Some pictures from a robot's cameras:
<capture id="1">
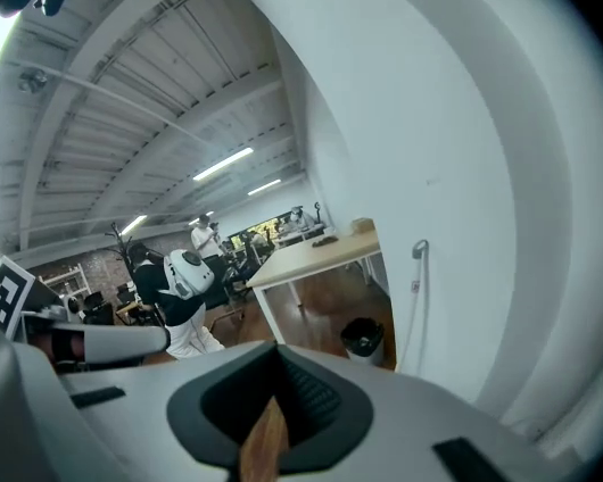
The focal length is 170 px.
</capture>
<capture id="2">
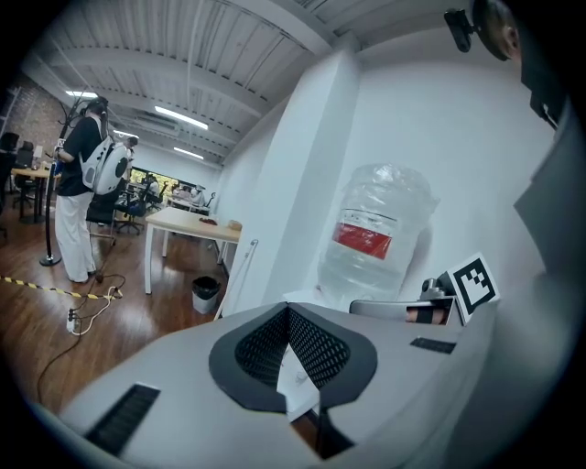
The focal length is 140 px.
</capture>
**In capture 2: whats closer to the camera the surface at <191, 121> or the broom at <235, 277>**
the broom at <235, 277>

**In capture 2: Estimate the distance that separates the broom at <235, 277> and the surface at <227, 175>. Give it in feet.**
12.4ft

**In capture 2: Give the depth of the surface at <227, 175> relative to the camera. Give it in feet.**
12.2ft

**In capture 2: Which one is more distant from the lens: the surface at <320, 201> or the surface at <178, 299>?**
the surface at <178, 299>

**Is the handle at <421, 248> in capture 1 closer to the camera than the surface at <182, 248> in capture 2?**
yes

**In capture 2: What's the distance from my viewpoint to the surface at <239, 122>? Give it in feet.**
8.8ft

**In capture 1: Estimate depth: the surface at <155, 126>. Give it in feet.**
5.5ft

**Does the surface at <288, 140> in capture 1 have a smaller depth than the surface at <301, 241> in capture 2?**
no

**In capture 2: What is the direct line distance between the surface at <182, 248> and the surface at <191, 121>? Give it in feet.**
8.1ft

